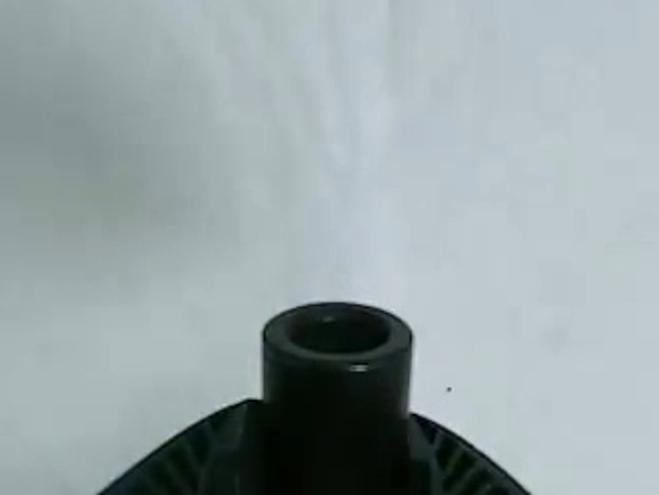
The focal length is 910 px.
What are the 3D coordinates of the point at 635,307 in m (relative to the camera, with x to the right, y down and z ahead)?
(0.065, 0.013, 0.192)

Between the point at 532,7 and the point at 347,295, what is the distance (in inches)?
2.69

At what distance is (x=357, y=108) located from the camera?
0.608 feet

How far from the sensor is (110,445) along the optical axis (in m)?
0.20

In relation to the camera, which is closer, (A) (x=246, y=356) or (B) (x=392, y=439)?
(B) (x=392, y=439)

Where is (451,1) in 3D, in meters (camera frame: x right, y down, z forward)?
(0.024, -0.048, 0.181)

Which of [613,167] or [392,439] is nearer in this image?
[392,439]

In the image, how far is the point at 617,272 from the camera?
0.19 m

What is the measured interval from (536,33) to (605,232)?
1.69 inches

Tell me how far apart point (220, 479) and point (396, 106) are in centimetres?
9.3

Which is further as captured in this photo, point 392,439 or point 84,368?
point 84,368

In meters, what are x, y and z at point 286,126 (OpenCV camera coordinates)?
(-0.009, -0.024, 0.186)

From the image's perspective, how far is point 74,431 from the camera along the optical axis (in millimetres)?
200

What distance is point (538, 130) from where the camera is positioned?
0.608 feet

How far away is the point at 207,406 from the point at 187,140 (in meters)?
0.06

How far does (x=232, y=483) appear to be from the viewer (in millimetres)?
122

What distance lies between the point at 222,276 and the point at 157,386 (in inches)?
1.12

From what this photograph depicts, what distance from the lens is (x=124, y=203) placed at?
19.0 cm

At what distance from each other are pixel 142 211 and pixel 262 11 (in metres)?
0.05

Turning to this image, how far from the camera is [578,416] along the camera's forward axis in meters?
0.20

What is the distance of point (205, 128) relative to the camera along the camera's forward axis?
187mm
